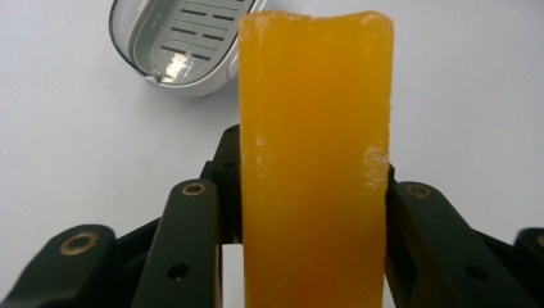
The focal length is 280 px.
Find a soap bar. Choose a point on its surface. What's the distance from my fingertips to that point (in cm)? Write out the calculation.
Where the fingertips would meet: pixel (284, 142), depth ≈ 10.8 cm
Soap bar: pixel (316, 60), depth ≈ 6.7 cm
Forward = object depth − fingertip depth = 6.7 − 10.8 = -4.1 cm
Right of the fingertips ≈ 0.6 cm
Down from the fingertips ≈ -1.8 cm
Total distance = √(forward² + right² + down²) = √((-4.1)² + 0.6² + (-1.8)²) = 4.5 cm
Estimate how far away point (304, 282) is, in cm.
7.4
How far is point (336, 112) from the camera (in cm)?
6.9
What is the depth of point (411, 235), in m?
0.065
